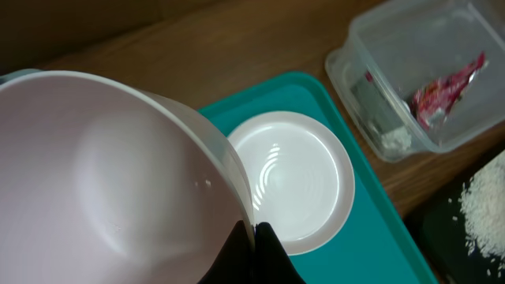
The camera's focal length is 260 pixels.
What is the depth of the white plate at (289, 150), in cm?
33.8
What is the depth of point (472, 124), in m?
0.390
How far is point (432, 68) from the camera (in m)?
0.407
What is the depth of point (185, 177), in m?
0.126
